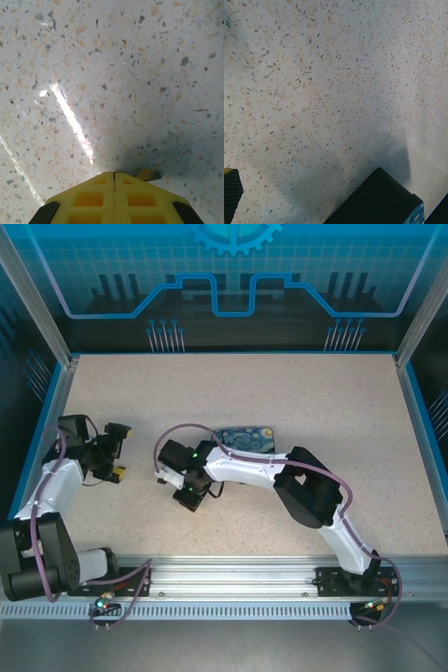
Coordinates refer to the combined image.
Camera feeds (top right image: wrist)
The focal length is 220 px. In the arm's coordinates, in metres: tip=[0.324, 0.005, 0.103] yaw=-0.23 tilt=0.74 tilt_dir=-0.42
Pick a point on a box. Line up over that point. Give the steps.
Box: at (372, 208)
Where the gripper would land: (257, 91)
Error right in the image: about 0.093 m
Error up in the image: about -0.207 m
Image right, in the arm's axes = (cos(yaw), sin(yaw)) = (cos(-0.23), sin(-0.23)) = (0.974, -0.228)
Image up, in the arm's axes = (-sin(yaw), cos(yaw)) = (0.228, 0.974)
Move = error right * image right + error up * image up = 0.093 * (0.974, -0.228) + (-0.207) * (0.228, 0.974) = (0.043, -0.223) m
New position = tip + move = (0.324, 0.005) + (0.043, -0.223) = (0.367, -0.218) m
Length of the move = sqrt(0.043^2 + (-0.223)^2) = 0.227 m
Lined up before the move (within 0.02 m)? 0.227 >= 0.02, so no
